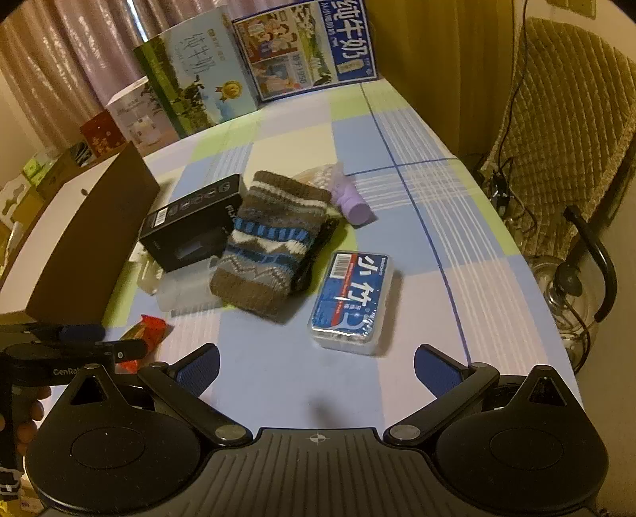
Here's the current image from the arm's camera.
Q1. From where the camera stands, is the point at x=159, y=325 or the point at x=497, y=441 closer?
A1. point at x=497, y=441

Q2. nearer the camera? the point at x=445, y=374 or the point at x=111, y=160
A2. point at x=445, y=374

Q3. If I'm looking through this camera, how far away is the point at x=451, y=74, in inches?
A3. 25.0

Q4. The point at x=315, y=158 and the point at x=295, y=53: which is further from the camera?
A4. point at x=295, y=53

